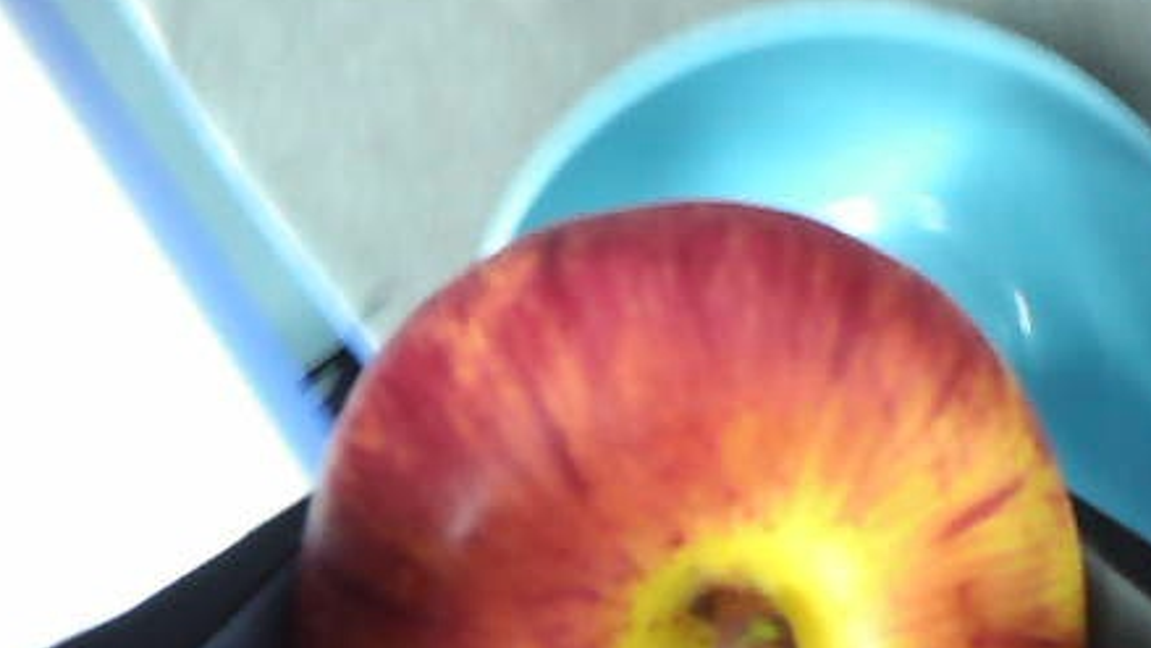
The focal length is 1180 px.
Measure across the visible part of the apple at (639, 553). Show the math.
True span ≈ 6.4 cm
Opposite edges: (302, 553), (1078, 553)
Span in pixels = 1078 - 302 = 776 px
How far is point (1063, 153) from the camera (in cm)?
18.1
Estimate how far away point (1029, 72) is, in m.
0.168
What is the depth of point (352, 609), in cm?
9.1
